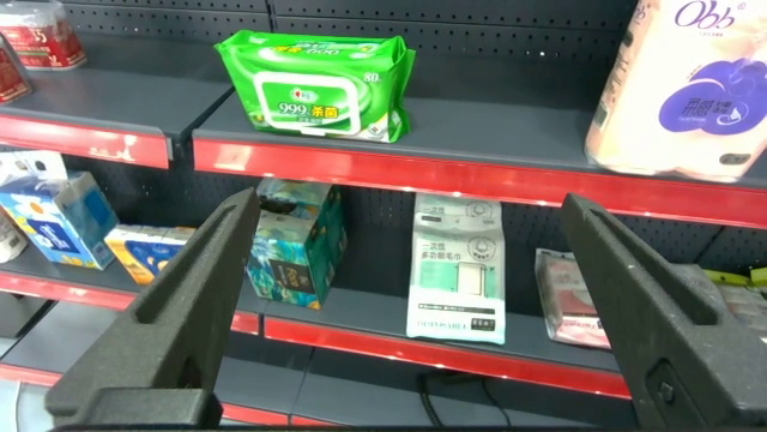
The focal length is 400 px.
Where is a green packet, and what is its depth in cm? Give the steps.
Position in the image: (320, 84)
Opposite edges: (234, 83), (404, 89)
Size in the image = sqrt((404 - 234)^2 + (89 - 83)^2) = 170 px
Real size: about 17.7 cm
Distance from the camera = focal length * real size / size in the image = 400 * 17.7 / 170 = 41.6 cm
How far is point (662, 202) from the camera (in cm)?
40.7
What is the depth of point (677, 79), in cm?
34.3
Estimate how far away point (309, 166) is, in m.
0.441
